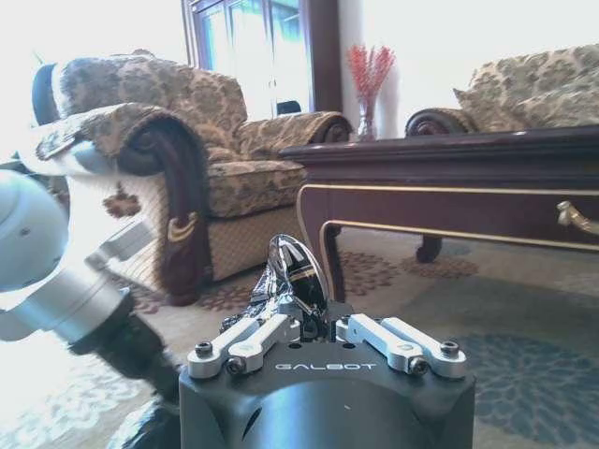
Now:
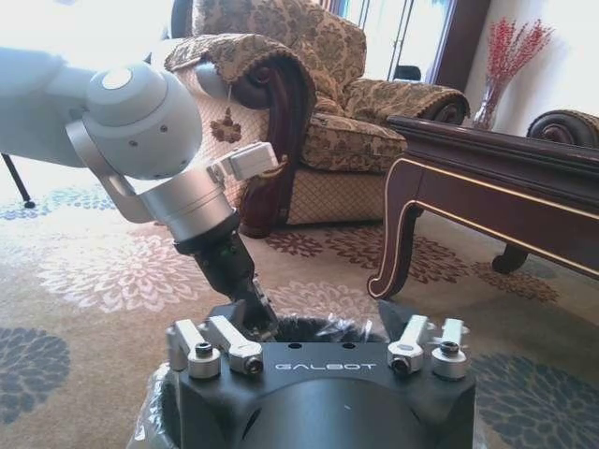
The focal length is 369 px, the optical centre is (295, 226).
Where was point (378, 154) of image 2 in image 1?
[284, 187]
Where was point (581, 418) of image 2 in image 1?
[534, 372]
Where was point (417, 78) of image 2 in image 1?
[298, 110]
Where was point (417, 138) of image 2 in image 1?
[314, 163]
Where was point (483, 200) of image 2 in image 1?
[389, 203]
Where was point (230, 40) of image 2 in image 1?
[101, 115]
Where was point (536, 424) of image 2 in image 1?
[503, 393]
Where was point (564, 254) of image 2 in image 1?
[471, 230]
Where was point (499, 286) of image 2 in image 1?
[429, 276]
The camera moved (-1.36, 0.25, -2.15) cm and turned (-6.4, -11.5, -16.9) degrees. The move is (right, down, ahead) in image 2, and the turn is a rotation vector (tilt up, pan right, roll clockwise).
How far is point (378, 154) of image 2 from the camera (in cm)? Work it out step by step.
Same point in image 1: (284, 187)
Lens distortion: small
With the camera's turn undone = (284, 187) rotated by (6.4, 11.5, 16.9) degrees = (377, 154)
Disparity in x = 377 - 378 = -1 px, too small to triangulate
Estimated depth ≈ 145.9 cm
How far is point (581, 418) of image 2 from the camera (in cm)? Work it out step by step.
Same point in image 1: (534, 372)
Lens distortion: small
With the camera's turn undone = (534, 372) rotated by (6.4, 11.5, 16.9) degrees = (582, 424)
Disparity in y = 424 - 418 = 6 px, too small to triangulate
Estimated depth ≈ 74.0 cm
